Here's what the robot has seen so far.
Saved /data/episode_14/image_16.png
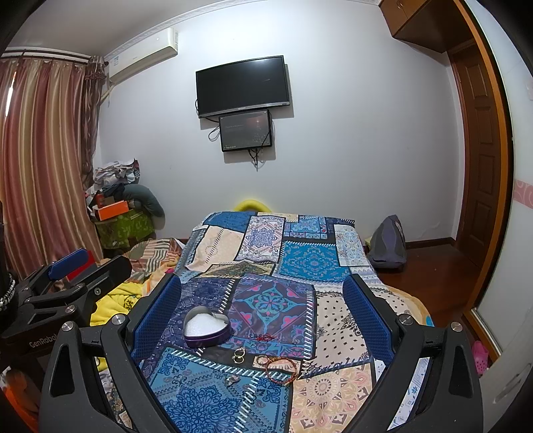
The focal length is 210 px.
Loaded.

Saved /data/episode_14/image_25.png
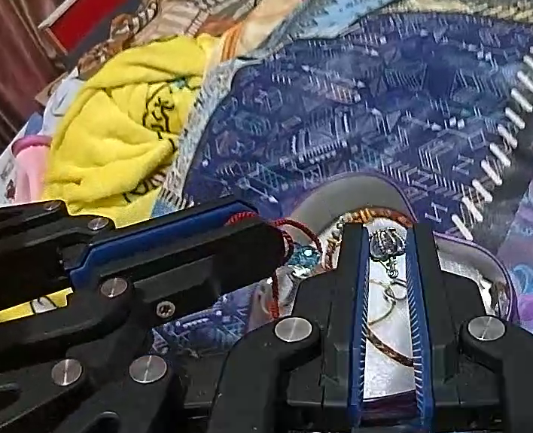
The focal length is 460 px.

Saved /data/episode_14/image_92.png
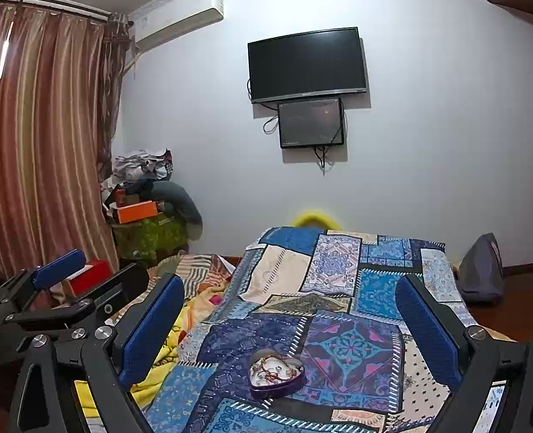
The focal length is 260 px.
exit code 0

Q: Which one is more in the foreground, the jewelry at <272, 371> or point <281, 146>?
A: That would be the jewelry at <272, 371>.
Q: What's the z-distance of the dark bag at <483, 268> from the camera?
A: Depth: 4 feet.
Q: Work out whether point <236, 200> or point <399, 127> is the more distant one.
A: That's point <236, 200>.
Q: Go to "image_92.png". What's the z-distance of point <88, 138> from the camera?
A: 5 feet, roughly.
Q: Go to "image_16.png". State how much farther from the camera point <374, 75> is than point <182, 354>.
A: By about 3 feet.
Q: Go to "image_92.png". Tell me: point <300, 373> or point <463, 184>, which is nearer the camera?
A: That's point <300, 373>.
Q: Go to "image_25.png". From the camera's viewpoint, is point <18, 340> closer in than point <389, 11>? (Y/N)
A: Y
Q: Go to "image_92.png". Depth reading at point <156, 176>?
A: Looks like 6 feet.
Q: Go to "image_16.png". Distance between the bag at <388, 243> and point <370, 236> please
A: About 1 foot apart.
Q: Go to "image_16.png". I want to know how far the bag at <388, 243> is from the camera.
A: About 4 feet.
